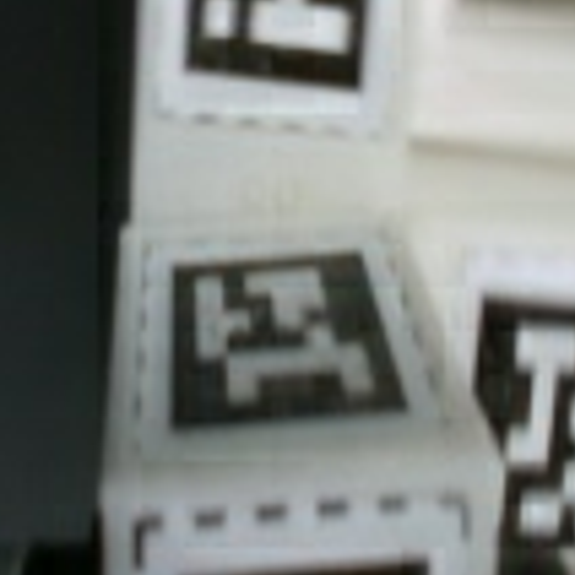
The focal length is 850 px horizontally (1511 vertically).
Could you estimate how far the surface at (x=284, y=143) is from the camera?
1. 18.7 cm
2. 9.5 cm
2
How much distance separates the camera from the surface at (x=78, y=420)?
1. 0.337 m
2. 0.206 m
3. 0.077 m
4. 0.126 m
2
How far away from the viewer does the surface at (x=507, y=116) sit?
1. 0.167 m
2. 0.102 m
2
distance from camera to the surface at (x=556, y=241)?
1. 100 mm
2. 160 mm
1
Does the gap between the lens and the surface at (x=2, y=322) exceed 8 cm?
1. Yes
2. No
1
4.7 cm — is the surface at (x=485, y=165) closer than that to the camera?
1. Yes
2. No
2
